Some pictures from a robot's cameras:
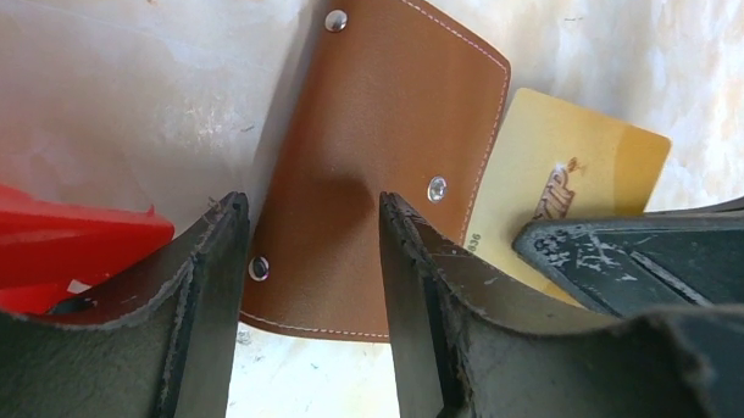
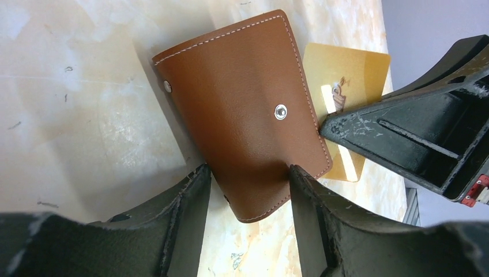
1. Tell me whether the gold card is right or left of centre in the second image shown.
right
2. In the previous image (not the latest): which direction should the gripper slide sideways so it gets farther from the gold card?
left
